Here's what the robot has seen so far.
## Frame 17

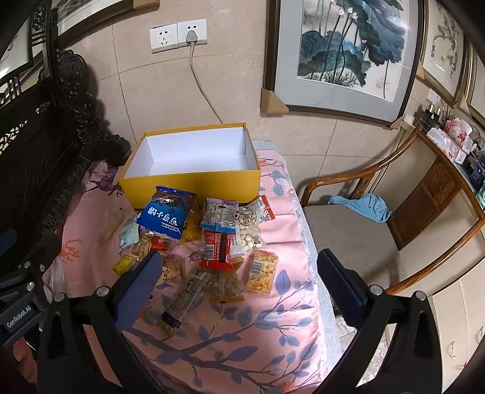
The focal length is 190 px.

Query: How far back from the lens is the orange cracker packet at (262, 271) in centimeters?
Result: 33
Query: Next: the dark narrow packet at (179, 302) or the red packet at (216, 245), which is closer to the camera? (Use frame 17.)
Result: dark narrow packet
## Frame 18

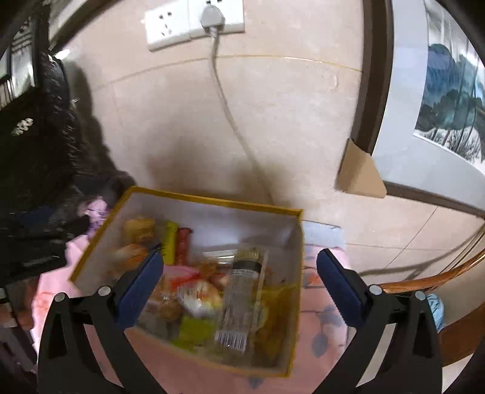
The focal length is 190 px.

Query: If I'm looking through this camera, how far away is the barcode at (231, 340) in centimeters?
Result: 17
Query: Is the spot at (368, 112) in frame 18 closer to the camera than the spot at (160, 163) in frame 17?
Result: yes
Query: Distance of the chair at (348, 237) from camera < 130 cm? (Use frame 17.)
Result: yes
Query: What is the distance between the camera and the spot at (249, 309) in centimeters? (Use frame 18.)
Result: 19
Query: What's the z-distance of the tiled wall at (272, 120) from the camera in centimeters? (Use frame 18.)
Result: 28
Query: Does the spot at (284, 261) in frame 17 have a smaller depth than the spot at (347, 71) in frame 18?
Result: no
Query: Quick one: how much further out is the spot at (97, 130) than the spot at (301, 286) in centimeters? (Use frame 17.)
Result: 13
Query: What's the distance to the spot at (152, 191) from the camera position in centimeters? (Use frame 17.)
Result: 39
